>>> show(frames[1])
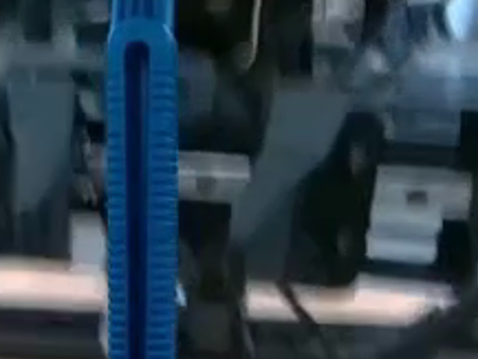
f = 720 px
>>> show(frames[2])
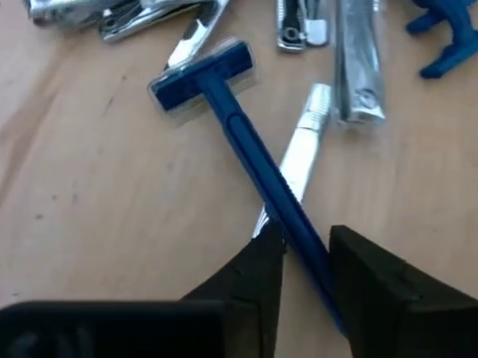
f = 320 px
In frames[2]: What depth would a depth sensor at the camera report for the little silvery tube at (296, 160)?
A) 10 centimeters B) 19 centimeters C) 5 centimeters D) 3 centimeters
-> A) 10 centimeters
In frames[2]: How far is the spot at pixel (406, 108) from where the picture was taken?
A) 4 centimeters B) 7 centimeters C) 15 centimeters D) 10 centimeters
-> D) 10 centimeters
